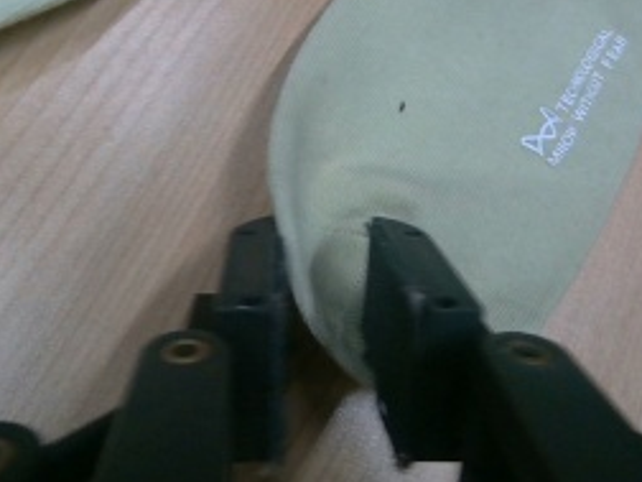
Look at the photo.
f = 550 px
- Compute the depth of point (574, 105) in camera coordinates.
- Approximately 13.6 cm
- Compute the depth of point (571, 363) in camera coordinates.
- Approximately 7.0 cm
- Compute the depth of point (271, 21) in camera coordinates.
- Approximately 12.8 cm
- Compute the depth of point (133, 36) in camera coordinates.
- Approximately 12.0 cm
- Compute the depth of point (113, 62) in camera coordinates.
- Approximately 11.7 cm
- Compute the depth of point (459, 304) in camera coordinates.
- Approximately 7.5 cm
